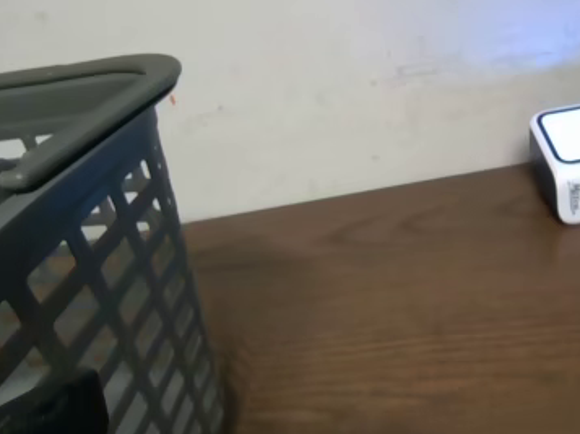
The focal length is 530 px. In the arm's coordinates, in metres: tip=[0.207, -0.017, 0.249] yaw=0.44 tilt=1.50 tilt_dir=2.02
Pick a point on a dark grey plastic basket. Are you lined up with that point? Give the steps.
Dark grey plastic basket: at (13, 275)
Going straight down, the gripper lands: below the image
Offset right in the image ≈ -0.120 m
Offset up in the image ≈ 0.079 m
Image right, in the arm's axes = (cos(yaw), sin(yaw)) = (cos(0.44), sin(0.44)) = (0.905, 0.426)
Image up, in the arm's axes = (-sin(yaw), cos(yaw)) = (-0.426, 0.905)
Move = offset right × image right + offset up × image up = -0.120 × (0.905, 0.426) + 0.079 × (-0.426, 0.905) = (-0.142, 0.020) m
Goal = tip + move = (0.207, -0.017) + (-0.142, 0.020) = (0.065, 0.003) m
Distance to move = √((-0.142)² + 0.020²) = 0.143 m
Lined up (within 0.02 m)? 0.143 ≥ 0.02, so no
